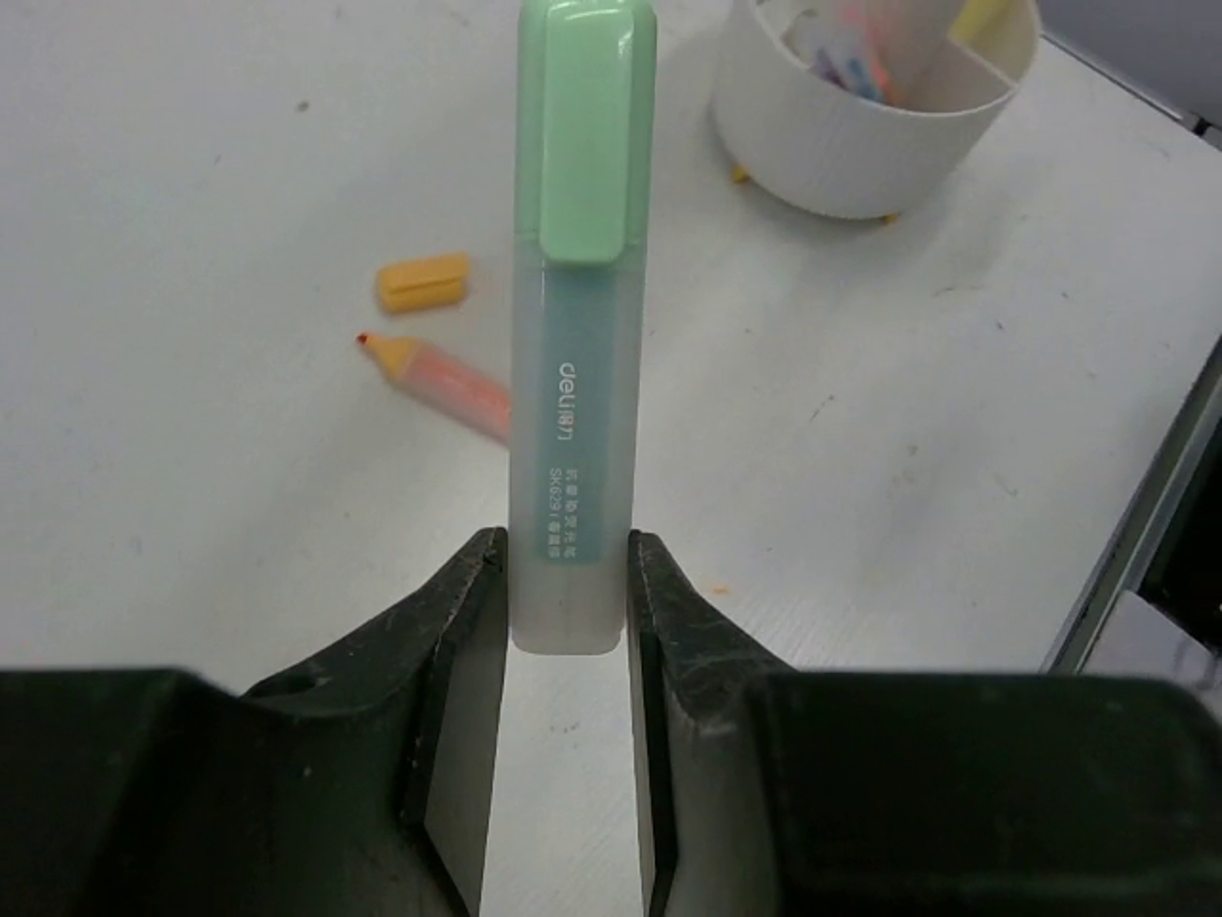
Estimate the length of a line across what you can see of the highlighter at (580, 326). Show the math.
Real size ≈ 2.2 cm
Edge pixels: (513, 325), (641, 328)
Apparent size = √((641 - 513)² + (328 - 325)²) = 128 px
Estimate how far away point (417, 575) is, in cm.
33.2
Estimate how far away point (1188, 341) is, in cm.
42.9
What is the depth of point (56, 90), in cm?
39.5
